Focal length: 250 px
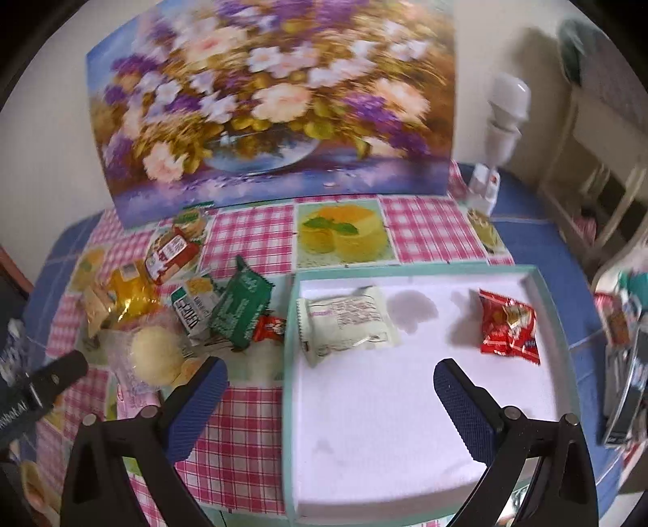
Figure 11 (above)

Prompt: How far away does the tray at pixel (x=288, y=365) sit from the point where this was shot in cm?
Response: 20.1

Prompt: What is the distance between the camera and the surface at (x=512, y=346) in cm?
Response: 18.1

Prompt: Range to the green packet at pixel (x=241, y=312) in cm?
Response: 22.2

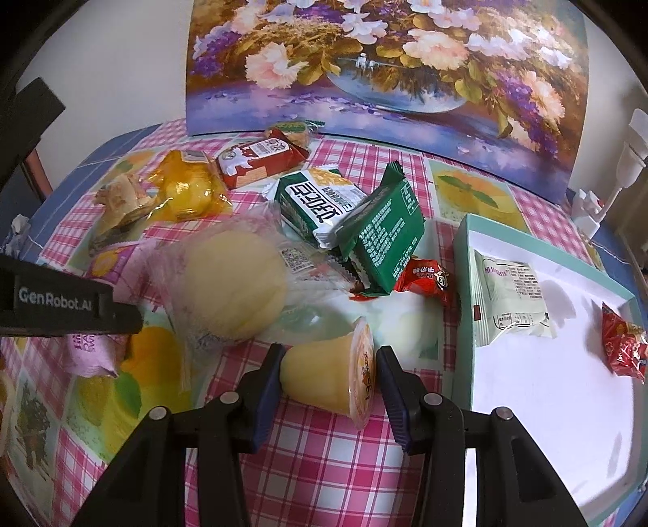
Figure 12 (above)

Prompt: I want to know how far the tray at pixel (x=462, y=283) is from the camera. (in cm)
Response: 13.4

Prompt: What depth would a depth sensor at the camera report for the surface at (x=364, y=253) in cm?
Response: 12.1

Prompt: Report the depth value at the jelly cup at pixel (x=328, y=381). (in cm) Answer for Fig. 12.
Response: 9.0

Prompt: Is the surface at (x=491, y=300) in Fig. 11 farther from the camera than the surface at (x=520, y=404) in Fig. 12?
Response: Yes

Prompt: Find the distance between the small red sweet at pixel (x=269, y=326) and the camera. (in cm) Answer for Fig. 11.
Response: 22.9

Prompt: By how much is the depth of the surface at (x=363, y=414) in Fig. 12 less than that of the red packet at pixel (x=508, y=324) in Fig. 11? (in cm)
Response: 9.2

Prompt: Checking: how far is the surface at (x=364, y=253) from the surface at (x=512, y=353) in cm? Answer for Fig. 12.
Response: 11.8

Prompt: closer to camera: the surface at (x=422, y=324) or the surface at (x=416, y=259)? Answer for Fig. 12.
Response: surface at (x=422, y=324)

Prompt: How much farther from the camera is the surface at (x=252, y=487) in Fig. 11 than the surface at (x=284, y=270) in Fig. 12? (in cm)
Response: 3.5

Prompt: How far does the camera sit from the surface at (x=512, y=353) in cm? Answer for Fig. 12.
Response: 12.4

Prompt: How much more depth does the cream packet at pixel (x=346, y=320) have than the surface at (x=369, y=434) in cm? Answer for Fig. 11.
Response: 4.0

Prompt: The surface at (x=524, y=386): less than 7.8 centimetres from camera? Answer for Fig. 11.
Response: No

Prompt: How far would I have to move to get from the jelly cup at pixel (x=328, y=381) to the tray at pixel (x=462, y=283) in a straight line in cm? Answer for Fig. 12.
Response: 9.9

